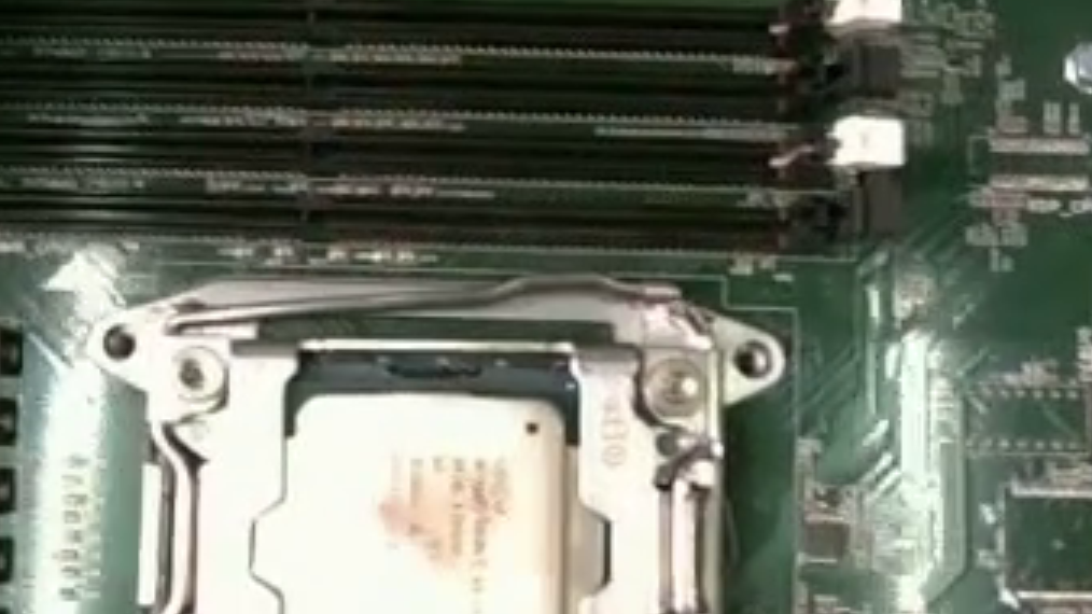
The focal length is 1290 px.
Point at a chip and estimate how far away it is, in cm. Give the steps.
Location: (415, 550)
Endpoints: (260, 546), (567, 546)
Size in the image = 567 - 260 = 307 px
True size ≈ 4.3 cm
Depth = focal length · true size / size in the image = 1290 · 4.3 / 307 = 18.1 cm
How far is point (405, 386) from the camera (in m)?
0.186
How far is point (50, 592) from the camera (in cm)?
18.9
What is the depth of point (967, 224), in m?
0.193
